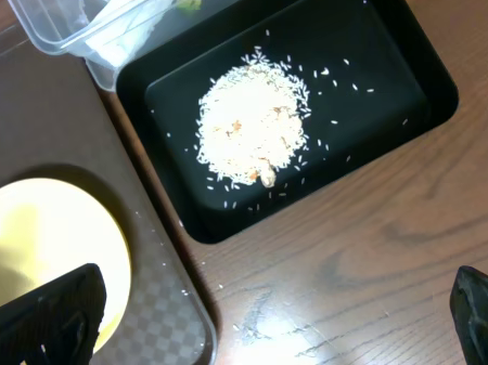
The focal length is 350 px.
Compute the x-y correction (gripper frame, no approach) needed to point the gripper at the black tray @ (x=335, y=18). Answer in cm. 6.0 right / 6.2 up
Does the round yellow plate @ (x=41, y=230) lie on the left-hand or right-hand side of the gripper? left
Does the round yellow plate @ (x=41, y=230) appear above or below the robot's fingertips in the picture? above
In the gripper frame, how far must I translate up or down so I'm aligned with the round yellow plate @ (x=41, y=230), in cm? 13.7 down
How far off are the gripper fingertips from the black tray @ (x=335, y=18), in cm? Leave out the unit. 32.2
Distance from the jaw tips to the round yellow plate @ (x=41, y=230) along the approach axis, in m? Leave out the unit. 0.229
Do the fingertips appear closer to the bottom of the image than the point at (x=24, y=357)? no
